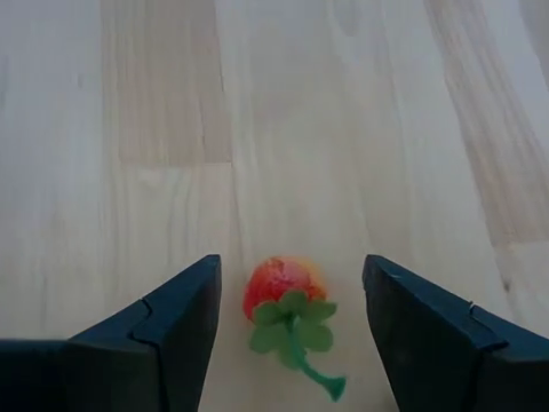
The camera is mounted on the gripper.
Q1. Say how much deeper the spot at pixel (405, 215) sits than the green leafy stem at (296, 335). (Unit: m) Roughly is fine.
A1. 0.03 m

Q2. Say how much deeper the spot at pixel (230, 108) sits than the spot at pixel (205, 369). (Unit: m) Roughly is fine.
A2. 0.06 m

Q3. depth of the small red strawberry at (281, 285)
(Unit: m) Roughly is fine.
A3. 0.11 m

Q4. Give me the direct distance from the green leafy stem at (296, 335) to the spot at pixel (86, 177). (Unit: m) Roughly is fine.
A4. 0.09 m

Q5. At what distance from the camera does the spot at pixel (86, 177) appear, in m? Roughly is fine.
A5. 0.13 m

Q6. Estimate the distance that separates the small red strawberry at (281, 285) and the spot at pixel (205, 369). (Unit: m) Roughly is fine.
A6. 0.03 m

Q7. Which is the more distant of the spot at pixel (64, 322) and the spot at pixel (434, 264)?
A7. the spot at pixel (434, 264)

